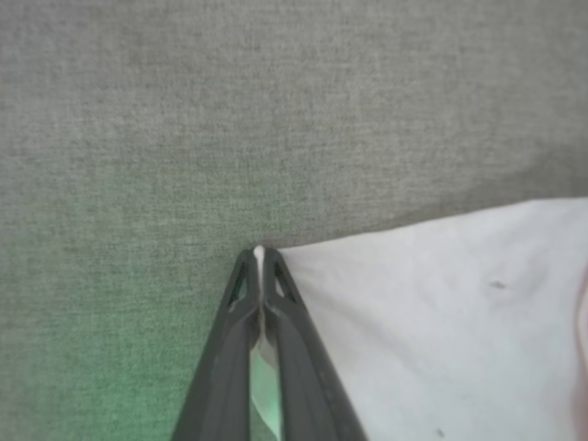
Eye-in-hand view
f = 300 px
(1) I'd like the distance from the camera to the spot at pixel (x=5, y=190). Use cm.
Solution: about 8.2 centimetres
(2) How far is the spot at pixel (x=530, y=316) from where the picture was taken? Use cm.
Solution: about 11.7 centimetres
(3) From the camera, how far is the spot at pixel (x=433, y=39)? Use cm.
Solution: about 11.0 centimetres
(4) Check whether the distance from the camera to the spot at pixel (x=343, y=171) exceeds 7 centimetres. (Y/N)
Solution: Y
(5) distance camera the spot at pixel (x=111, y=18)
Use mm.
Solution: about 87 millimetres
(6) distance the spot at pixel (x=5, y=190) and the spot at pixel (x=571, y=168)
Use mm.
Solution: about 201 millimetres
